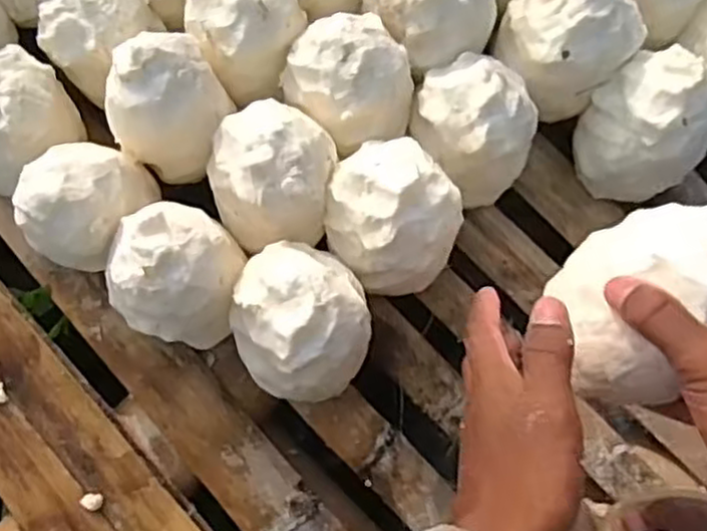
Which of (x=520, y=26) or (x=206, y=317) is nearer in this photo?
(x=206, y=317)

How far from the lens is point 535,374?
376 mm

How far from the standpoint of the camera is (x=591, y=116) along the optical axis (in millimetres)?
546

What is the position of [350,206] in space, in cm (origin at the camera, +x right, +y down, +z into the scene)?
(-0.4, -3.8, 46.1)

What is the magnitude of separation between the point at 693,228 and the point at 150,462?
36.4 cm

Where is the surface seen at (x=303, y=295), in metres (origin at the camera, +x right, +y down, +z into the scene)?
(-0.032, 0.017, 0.438)

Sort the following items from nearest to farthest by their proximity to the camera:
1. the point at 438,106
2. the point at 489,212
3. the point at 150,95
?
the point at 150,95, the point at 438,106, the point at 489,212

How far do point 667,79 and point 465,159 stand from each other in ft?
0.440

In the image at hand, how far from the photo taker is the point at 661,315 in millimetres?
385

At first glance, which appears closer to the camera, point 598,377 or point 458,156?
point 598,377

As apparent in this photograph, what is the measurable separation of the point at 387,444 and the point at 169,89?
285 mm

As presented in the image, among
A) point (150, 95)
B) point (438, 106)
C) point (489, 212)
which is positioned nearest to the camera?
point (150, 95)

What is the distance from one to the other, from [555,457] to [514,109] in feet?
0.740

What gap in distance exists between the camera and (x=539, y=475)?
0.359 meters

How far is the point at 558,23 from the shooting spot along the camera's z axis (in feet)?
1.622

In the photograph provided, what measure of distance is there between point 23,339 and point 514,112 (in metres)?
0.371

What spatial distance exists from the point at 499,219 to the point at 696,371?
21.7 cm

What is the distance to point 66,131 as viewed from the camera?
481mm

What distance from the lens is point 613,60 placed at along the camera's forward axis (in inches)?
19.90

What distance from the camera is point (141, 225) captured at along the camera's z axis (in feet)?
1.363

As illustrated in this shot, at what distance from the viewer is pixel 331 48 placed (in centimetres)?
45.9

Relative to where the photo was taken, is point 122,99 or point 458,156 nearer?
point 122,99

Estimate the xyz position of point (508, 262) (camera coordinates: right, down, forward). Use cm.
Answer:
(10.8, -0.5, 56.9)
